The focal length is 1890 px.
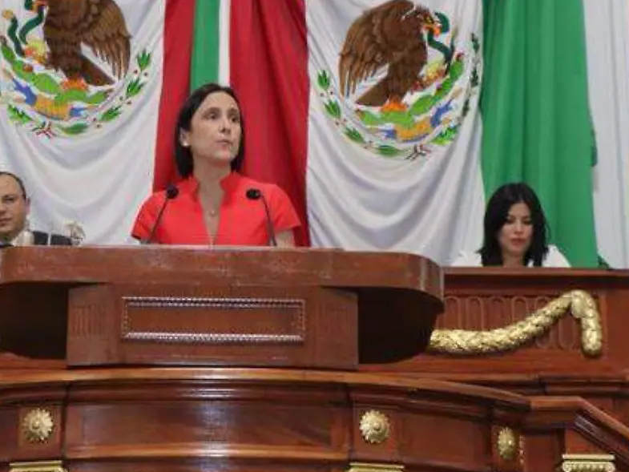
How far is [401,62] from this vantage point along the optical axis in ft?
29.7

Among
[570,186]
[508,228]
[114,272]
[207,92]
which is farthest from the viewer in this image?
[570,186]

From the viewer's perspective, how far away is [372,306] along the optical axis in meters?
4.46

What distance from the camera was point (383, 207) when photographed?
8.81 metres

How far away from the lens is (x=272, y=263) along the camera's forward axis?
13.8ft

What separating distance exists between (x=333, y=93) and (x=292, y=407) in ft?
16.3

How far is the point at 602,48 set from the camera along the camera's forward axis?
9058mm

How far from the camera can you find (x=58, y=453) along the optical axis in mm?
4066

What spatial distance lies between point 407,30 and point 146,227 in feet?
12.1

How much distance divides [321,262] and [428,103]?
16.0ft

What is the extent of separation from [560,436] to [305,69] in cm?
441

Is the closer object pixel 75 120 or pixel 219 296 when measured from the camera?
pixel 219 296

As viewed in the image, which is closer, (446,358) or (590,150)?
(446,358)

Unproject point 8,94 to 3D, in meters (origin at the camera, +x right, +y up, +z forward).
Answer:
(-1.45, 0.67, 8.85)

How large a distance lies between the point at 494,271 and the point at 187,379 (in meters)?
2.56

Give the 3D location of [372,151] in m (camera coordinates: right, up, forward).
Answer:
(0.27, 0.40, 8.92)

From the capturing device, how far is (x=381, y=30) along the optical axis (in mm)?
9086

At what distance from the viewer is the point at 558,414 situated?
15.5 feet

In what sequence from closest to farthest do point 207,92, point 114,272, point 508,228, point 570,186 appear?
point 114,272, point 207,92, point 508,228, point 570,186

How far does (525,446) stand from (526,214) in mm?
2247

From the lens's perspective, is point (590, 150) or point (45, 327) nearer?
point (45, 327)

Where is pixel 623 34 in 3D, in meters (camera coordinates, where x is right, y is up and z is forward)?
(1.47, 0.96, 9.06)

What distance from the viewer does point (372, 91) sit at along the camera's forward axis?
29.7 feet
